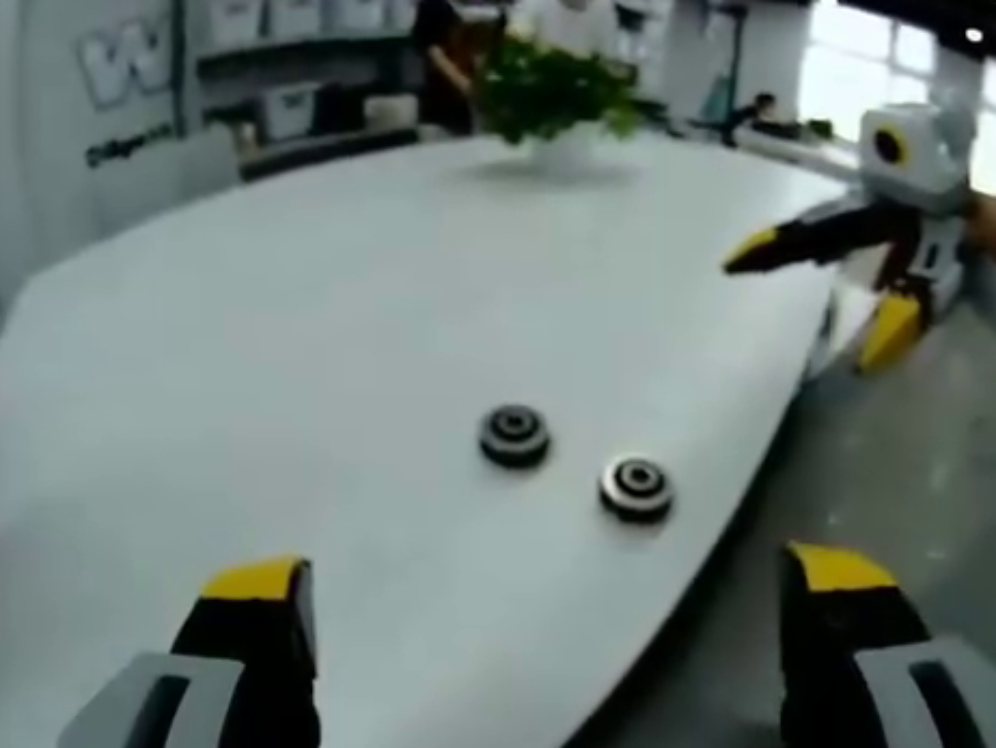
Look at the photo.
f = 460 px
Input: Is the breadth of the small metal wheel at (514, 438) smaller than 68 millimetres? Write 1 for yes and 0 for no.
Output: 1
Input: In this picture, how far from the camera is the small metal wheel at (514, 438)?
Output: About 270 millimetres.
